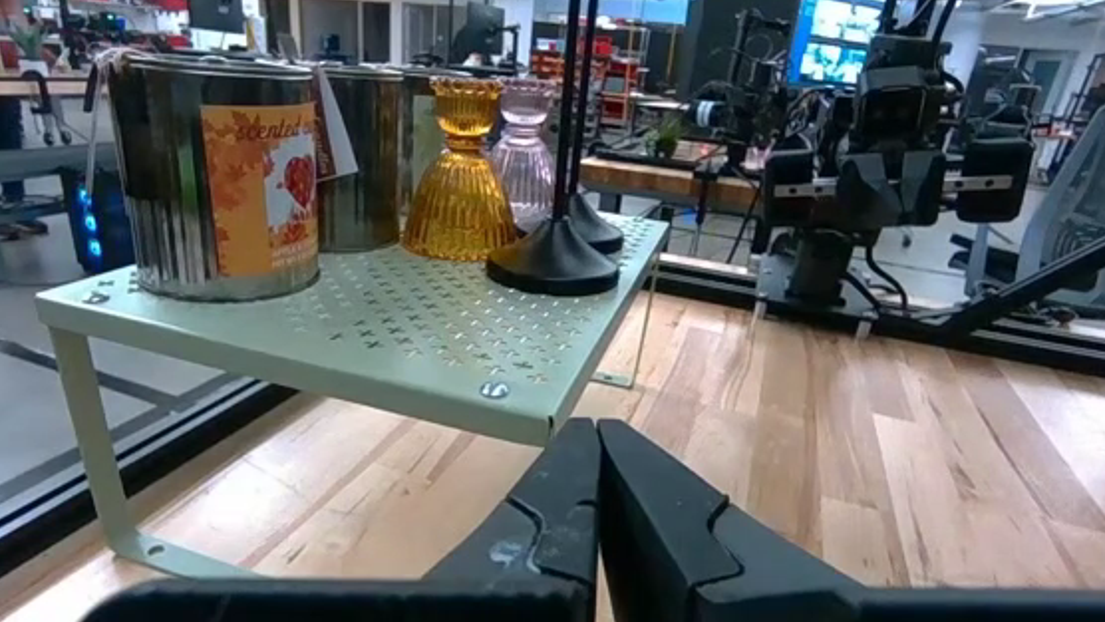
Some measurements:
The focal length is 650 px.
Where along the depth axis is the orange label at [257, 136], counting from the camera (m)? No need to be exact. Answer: Approx. 0.25 meters
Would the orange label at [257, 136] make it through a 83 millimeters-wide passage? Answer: Yep
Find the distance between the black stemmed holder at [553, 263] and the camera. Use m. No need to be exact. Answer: Approx. 0.31 meters
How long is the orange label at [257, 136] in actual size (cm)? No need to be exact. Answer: Approx. 7 centimeters
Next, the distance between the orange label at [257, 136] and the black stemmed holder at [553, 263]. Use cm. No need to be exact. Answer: Approx. 14 centimeters
